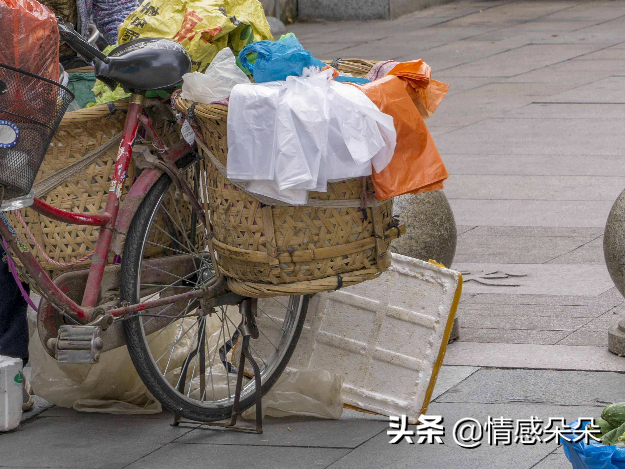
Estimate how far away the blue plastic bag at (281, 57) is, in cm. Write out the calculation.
Endpoints: (236, 57), (326, 66)
True span ≈ 22.2 cm
Span in pixels = √((326 − 236)² + (66 − 57)²) = 90 px
Focal length ≈ 3010 px
Distance from the camera = focal length × true span / span in pixels = 3010 × 22.2 / 90 = 742.5 cm
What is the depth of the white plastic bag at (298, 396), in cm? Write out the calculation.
Endpoints: (262, 400), (343, 404)
True span ≈ 21.8 cm
Span in pixels = √((343 − 262)² + (404 − 400)²) = 81 px
Distance from the camera = focal length × true span / span in pixels = 3010 × 21.8 / 81 = 810.1 cm
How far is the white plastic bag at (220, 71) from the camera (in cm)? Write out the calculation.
Endpoints: (181, 96), (235, 60)
True span ≈ 16.0 cm
Span in pixels = √((235 − 181)² + (96 − 60)²) = 65 px
Distance from the camera = focal length × true span / span in pixels = 3010 × 16.0 / 65 = 740.9 cm
